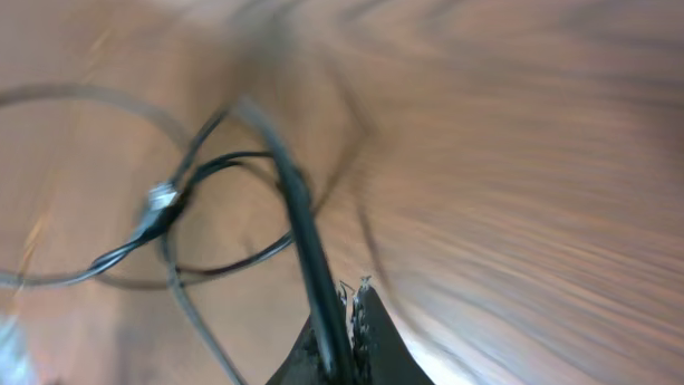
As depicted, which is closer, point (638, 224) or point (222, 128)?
point (638, 224)

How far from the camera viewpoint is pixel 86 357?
1.804ft

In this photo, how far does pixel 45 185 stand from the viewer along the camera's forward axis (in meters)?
0.802

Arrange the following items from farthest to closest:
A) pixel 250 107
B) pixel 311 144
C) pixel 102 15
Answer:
pixel 102 15
pixel 250 107
pixel 311 144

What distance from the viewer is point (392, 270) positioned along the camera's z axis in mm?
272

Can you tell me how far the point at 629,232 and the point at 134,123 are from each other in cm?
66.5

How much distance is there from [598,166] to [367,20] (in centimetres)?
23.0

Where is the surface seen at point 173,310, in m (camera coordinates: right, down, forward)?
(-0.203, 0.143, 0.434)

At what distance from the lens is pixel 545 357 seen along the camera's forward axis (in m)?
0.205

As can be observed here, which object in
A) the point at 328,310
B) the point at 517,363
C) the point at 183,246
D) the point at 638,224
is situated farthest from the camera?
the point at 183,246

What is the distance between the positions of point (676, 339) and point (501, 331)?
81 mm

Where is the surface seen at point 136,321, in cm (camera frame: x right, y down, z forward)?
(-27.5, 17.4, 48.1)

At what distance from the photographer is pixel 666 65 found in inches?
7.79

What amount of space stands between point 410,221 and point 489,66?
12.5 cm

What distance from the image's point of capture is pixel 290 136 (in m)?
0.368

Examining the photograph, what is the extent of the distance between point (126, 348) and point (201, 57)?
41.4 cm

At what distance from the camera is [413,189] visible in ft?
0.903

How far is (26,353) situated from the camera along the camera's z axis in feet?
2.328

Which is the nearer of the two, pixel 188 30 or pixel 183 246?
pixel 183 246

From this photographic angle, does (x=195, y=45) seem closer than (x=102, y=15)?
Yes

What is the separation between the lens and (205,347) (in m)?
0.386

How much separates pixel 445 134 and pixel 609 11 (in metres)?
0.120

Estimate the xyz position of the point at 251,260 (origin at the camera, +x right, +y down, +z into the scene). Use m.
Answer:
(-0.092, 0.069, 0.368)
